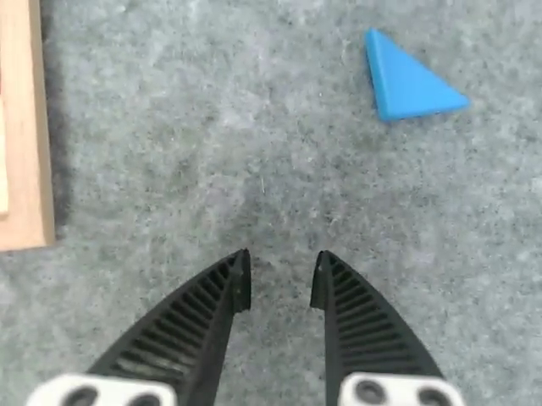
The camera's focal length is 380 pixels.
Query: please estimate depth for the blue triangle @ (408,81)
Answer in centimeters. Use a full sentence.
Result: The blue triangle @ (408,81) has a depth from the camera of 14.6 cm.
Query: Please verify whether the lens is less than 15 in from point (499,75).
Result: yes
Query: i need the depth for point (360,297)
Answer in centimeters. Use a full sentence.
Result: Point (360,297) sits 10.5 cm from the camera.
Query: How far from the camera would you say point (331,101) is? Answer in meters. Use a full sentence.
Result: The estimated depth of point (331,101) from the camera is 0.149 m.
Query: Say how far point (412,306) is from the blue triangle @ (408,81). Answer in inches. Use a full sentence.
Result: The 3D distance between point (412,306) and the blue triangle @ (408,81) comes to 3.4 in.
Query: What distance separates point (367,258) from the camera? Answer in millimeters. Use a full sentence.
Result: The range from the camera to point (367,258) is 147 mm.
